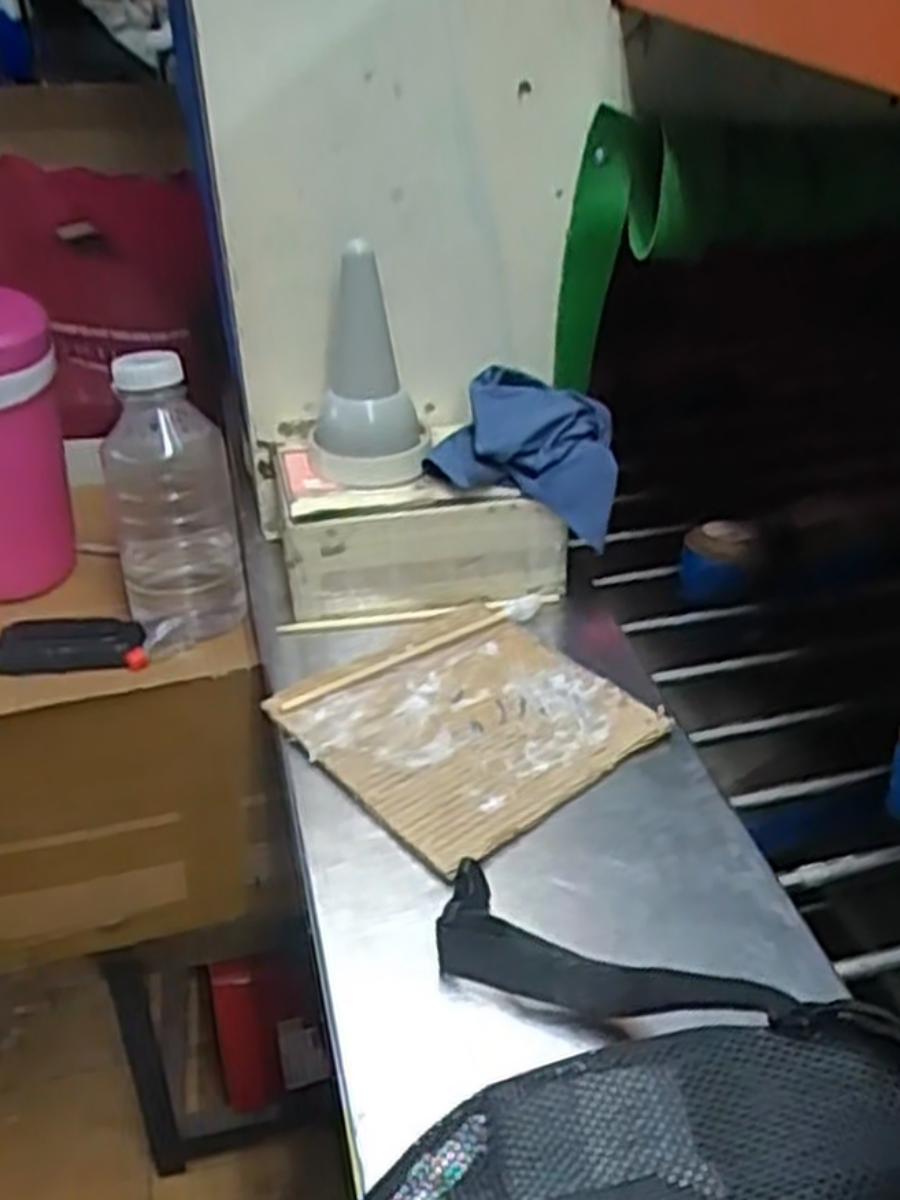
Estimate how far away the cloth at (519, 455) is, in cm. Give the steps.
Endpoints: (427, 453), (607, 534)
Real span ≈ 13.6 cm
Span in the image = √((607 − 427)² + (534 − 453)²) = 197 px
Focal length ≈ 1080 px
Depth = focal length × real span ÷ span in the image = 1080 × 13.6 ÷ 197 = 74.6 cm
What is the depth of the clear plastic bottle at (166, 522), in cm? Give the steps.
Endpoints: (144, 351), (198, 643)
Real span ≈ 22.6 cm
Span in the image = √((198 − 144)² + (643 − 351)²) = 297 px
Depth = focal length × real span ÷ span in the image = 1080 × 22.6 ÷ 297 = 82.2 cm
